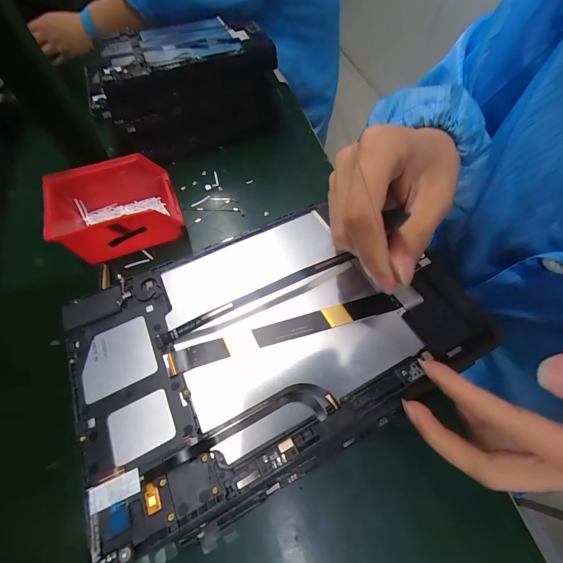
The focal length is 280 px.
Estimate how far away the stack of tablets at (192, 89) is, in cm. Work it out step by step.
Edge pixels: (85, 68), (276, 68)
Real span ≈ 31.5 cm
Span in the image = 276 - 85 = 191 px
Depth = focal length · real span / span in the image = 280 · 31.5 / 191 = 46.2 cm
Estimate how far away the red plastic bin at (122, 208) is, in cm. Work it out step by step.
Edge pixels: (43, 227), (176, 195)
Real span ≈ 17.8 cm
Span in the image = √((176 - 43)² + (227 - 195)²) = 137 px
Depth = focal length · real span / span in the image = 280 · 17.8 / 137 = 36.4 cm
